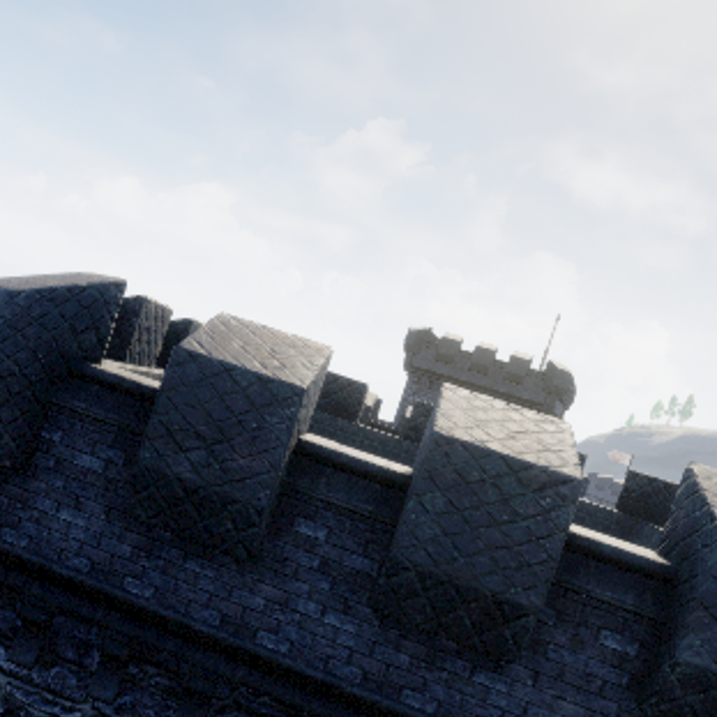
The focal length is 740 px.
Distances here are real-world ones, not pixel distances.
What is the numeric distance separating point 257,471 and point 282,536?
88cm

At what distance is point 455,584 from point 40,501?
432cm

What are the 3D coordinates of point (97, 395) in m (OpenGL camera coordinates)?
(-2.79, -0.41, -7.50)

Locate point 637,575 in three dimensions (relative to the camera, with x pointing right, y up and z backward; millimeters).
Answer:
(2513, -2039, -7223)

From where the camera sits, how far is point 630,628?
710cm

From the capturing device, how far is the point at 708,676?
21.6 ft

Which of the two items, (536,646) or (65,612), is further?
(65,612)

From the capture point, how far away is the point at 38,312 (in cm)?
726

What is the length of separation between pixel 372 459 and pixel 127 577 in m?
2.81

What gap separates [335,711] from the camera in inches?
284

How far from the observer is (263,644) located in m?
7.21

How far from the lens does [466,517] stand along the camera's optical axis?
6.72m

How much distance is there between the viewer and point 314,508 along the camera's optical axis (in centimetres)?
730

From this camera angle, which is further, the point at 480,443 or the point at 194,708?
the point at 194,708

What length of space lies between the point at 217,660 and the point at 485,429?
11.7 feet

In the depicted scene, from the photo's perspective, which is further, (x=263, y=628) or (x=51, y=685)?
(x=51, y=685)

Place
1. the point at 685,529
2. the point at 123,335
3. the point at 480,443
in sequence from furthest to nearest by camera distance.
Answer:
the point at 123,335, the point at 685,529, the point at 480,443

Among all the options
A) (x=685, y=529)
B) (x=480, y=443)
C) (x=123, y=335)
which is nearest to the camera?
(x=480, y=443)

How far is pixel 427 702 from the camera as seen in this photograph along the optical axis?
7.11 m

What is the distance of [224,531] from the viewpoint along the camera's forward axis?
695 cm

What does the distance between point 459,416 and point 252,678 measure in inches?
132

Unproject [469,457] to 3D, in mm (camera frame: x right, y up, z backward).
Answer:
(931, -909, -6763)

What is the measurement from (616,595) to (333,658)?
2688 mm
